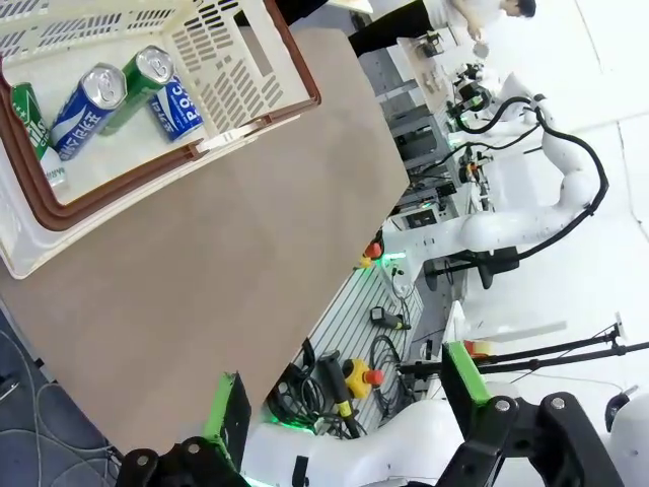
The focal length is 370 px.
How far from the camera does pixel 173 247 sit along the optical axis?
18.63 inches

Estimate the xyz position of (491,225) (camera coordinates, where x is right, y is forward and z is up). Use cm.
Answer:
(48.8, 100.7, 7.0)

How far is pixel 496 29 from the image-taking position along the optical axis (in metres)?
3.312

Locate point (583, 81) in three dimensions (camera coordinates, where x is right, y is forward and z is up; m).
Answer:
(2.872, 3.061, 1.867)

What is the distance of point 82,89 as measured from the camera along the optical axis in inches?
10.07

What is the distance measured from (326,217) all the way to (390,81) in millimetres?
3822

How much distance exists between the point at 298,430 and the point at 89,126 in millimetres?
611

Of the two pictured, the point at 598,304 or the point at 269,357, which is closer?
the point at 269,357

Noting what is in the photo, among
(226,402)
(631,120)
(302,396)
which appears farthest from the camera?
(631,120)

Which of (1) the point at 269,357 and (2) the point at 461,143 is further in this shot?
(2) the point at 461,143

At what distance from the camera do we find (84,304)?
353 millimetres

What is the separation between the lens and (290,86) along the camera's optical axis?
1.499ft

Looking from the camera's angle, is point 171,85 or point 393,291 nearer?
point 171,85

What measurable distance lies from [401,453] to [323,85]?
0.852 meters

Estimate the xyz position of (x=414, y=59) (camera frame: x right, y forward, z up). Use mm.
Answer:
(638, 2354, 1369)

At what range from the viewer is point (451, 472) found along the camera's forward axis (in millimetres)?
73

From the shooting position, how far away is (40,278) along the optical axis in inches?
12.26

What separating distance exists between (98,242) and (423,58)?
2825 mm

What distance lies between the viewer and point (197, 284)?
495 millimetres

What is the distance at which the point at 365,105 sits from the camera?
1101 millimetres

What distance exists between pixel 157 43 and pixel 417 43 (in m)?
2.616

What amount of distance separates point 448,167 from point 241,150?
2.424 meters

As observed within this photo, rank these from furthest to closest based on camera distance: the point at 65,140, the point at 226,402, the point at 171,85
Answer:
the point at 171,85 → the point at 65,140 → the point at 226,402
